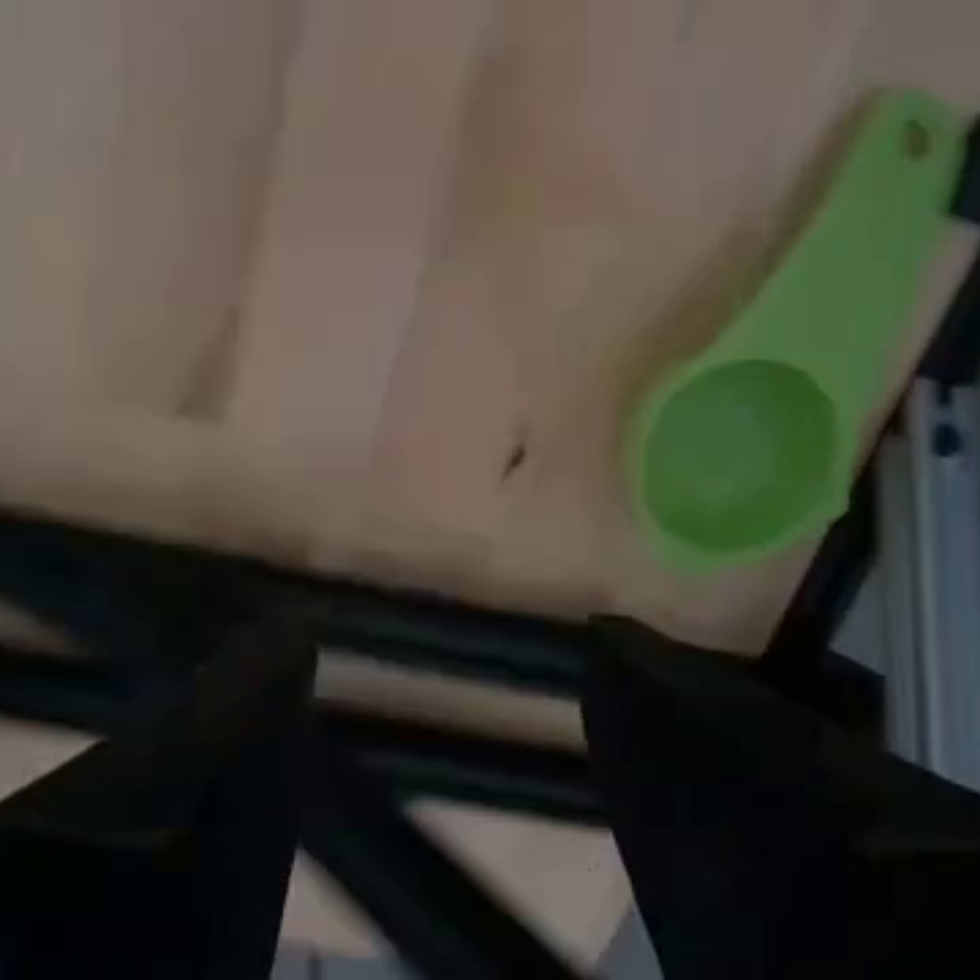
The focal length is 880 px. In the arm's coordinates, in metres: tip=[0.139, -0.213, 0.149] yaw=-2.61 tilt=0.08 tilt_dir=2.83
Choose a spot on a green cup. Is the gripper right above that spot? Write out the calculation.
Green cup: at (747, 423)
Spot straight below the gripper: (380, 338)
Error right in the image ≈ 0.109 m
Error up in the image ≈ -0.022 m
Image right, in the arm's axes = (cos(yaw), sin(yaw)) = (cos(-2.61), sin(-2.61)) = (-0.862, -0.507)
Image up, in the arm's axes = (-sin(yaw), cos(yaw)) = (0.507, -0.862)
Move = error right * image right + error up * image up = 0.109 * (-0.862, -0.507) + (-0.022) * (0.507, -0.862) = (-0.105, -0.036) m
Goal = tip + move = (0.139, -0.213) + (-0.105, -0.036) = (0.034, -0.249) m
Length of the move = sqrt((-0.105)^2 + (-0.036)^2) = 0.111 m
Lined up (within 0.02 m)? 0.111 >= 0.02, so no
